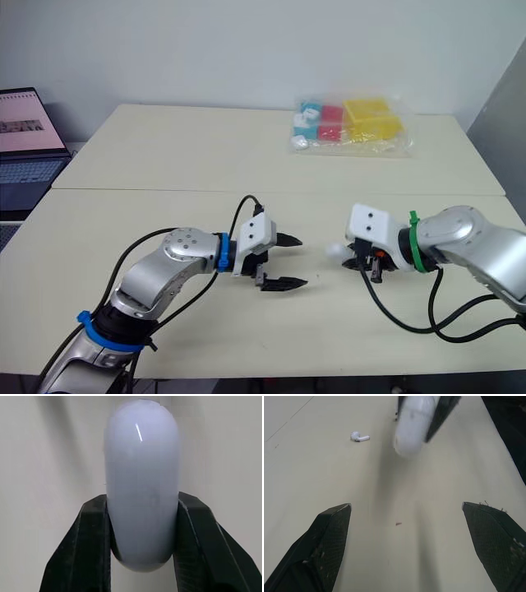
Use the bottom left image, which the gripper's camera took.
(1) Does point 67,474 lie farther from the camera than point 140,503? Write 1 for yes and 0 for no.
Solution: 1
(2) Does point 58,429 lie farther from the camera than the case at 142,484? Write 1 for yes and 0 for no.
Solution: 1
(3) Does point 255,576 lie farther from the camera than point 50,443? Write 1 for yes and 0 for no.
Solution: 0
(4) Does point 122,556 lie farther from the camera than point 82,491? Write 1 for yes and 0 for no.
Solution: 0
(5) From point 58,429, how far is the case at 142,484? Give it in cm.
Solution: My estimate is 13.1 cm.
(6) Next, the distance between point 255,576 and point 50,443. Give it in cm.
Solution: roughly 15.3 cm
